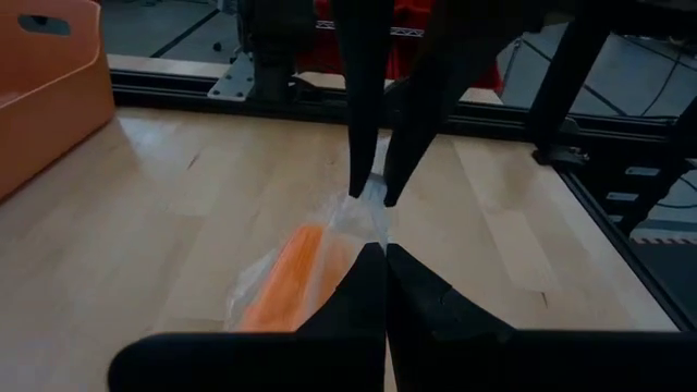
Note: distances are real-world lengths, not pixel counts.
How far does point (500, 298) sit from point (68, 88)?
1.443ft

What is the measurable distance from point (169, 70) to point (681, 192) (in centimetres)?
255.2

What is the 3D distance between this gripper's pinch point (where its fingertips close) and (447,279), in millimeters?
192

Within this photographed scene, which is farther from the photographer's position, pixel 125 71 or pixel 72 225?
pixel 125 71

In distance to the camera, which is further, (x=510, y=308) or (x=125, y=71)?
(x=125, y=71)

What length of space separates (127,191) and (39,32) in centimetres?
24.9

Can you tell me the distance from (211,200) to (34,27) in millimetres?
317

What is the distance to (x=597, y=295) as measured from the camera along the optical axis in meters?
0.285

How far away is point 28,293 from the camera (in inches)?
9.40

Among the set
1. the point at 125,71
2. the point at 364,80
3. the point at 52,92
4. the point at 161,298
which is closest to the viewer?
the point at 364,80

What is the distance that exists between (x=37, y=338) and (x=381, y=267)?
9.82 inches

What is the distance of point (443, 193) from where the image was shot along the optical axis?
1.228 feet

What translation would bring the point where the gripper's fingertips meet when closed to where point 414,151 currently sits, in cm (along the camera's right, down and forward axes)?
(1.1, -3.5, 0.7)

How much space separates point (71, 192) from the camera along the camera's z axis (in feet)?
1.052

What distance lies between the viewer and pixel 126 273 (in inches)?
10.19

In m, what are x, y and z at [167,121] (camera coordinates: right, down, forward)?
(-0.228, -0.096, 0.436)

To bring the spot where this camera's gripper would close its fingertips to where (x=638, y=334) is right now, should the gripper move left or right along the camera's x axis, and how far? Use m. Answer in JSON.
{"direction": "right", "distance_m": 0.019}

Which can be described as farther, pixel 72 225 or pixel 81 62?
pixel 81 62

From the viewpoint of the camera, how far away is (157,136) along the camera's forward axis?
0.407m

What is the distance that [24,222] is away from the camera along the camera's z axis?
0.944 ft

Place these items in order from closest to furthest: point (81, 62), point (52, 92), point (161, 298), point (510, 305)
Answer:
point (161, 298) → point (510, 305) → point (52, 92) → point (81, 62)

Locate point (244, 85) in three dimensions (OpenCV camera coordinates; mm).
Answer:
(-145, -155, 479)

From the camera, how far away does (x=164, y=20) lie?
3159 millimetres

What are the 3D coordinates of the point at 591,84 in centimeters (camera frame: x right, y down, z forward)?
(211.3, -100.4, 305.8)

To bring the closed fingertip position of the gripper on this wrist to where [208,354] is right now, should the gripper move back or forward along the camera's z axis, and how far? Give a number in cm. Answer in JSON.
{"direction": "back", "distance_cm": 7.5}

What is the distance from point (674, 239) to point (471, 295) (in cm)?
193.3

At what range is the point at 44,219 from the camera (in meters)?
0.292
